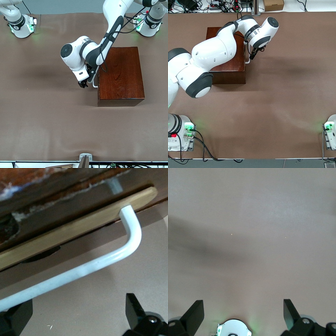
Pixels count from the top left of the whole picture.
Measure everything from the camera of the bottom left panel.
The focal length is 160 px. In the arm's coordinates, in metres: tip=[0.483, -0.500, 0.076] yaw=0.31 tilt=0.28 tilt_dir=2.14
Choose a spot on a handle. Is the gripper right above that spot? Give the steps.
Handle: pixel (80, 268)
Where the gripper would land: (87, 291)
Error right in the image ≈ 0.011 m (measured in the arm's xy plane; from this camera angle, the point appears left of the landing spot)
Error up in the image ≈ 0.033 m
Image right, in the arm's axes = (cos(yaw), sin(yaw)) = (cos(0.31), sin(0.31)) = (0.952, 0.305)
Image up, in the arm's axes = (-sin(yaw), cos(yaw)) = (-0.305, 0.952)
Move = error right × image right + error up × image up = 0.011 × (0.952, 0.305) + 0.033 × (-0.305, 0.952) = (0.000, 0.035) m
Target = tip + move = (0.483, -0.500) + (0.000, 0.035) = (0.483, -0.465) m
Length of the move = √(0.000² + 0.035²) = 0.035 m
Lined up (within 0.02 m)? 0.035 ≥ 0.02, so no
